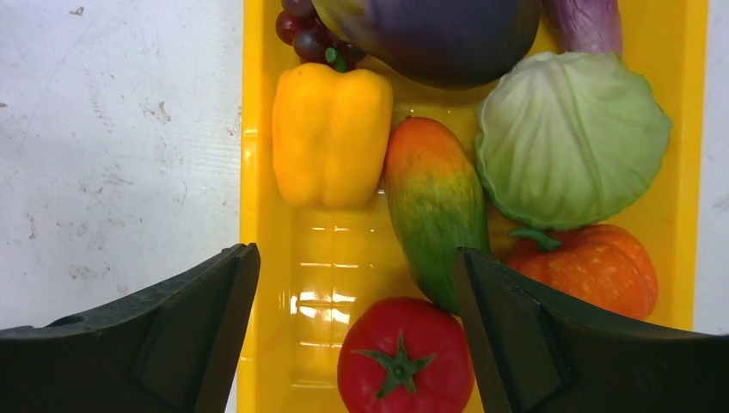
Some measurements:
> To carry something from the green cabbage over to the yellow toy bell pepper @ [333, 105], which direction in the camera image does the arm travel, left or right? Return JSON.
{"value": "left"}
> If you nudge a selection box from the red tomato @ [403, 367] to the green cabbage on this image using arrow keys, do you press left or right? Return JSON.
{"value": "right"}
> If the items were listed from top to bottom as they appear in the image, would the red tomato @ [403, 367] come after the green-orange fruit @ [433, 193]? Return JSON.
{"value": "yes"}
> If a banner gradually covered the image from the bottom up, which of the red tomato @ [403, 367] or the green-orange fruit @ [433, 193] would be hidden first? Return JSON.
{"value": "the red tomato"}
